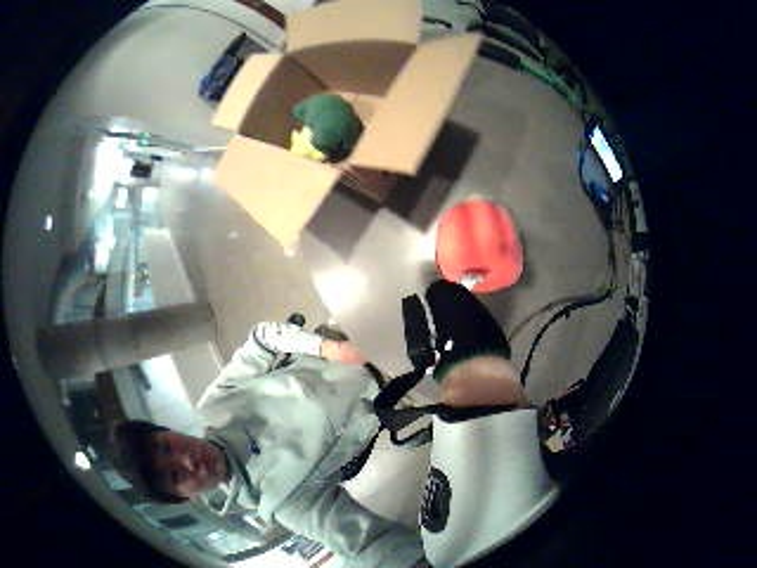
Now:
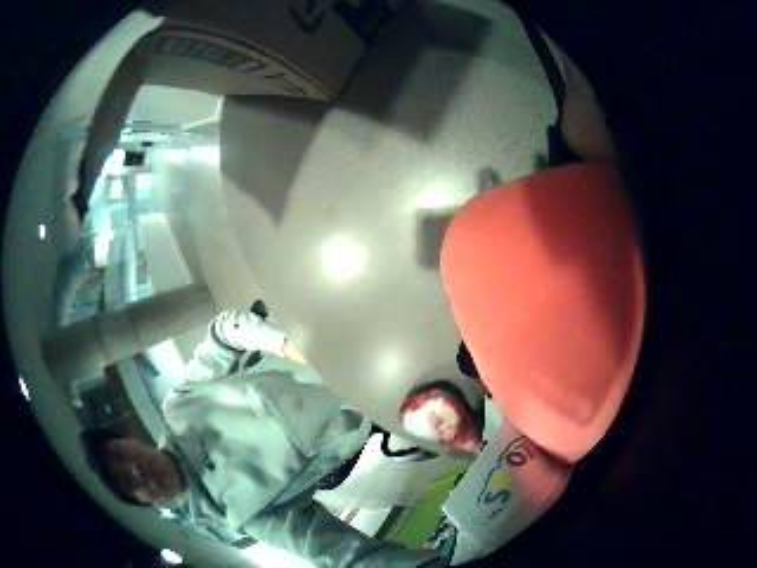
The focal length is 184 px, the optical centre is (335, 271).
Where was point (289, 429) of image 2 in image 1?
[326, 410]
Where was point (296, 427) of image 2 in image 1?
[331, 408]
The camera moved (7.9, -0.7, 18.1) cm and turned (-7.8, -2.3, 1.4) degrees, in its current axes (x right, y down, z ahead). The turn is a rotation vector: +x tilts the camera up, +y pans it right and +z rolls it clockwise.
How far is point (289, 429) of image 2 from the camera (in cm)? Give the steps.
In image 1: (326, 410)
Lens distortion: too large to triangulate
Depth by eye ≈ 28.3 cm
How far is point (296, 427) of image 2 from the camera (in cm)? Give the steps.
In image 1: (331, 408)
Lens distortion: too large to triangulate
Depth by eye ≈ 29.2 cm
